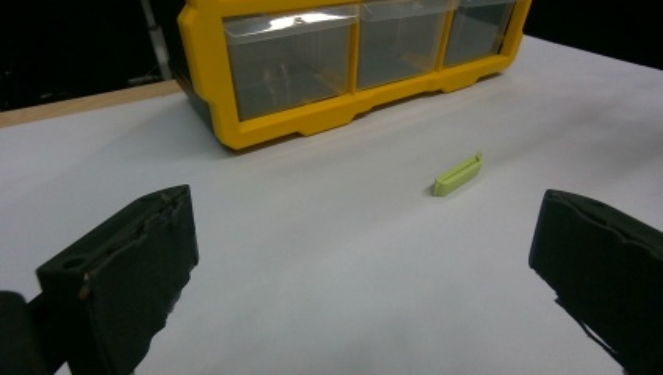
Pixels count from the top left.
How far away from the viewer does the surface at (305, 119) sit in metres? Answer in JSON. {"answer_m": 0.308}
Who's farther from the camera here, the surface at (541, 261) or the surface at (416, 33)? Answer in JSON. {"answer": "surface at (416, 33)"}
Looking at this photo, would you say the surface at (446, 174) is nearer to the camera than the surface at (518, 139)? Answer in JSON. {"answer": true}
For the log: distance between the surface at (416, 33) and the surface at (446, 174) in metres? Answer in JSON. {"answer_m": 0.168}
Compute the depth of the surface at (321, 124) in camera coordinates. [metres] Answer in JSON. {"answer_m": 0.321}
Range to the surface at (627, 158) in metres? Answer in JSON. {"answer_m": 0.303}
